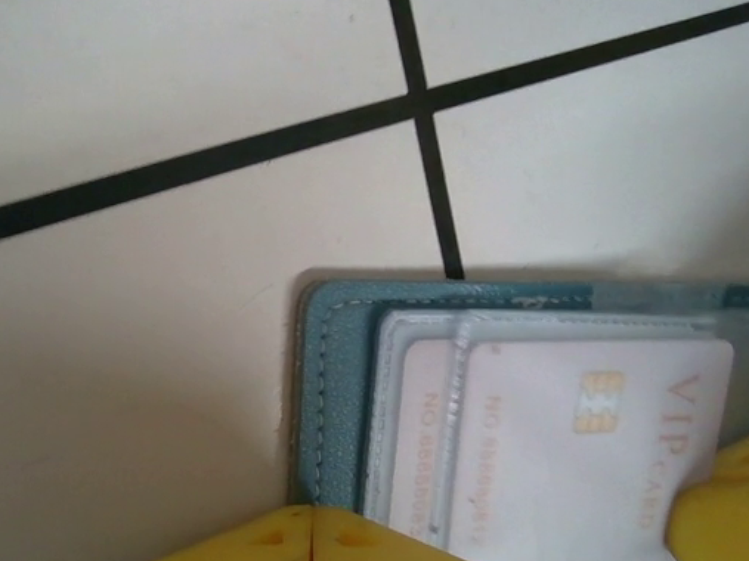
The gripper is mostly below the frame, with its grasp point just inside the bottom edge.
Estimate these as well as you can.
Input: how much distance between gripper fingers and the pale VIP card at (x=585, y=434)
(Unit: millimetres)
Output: 52 millimetres.
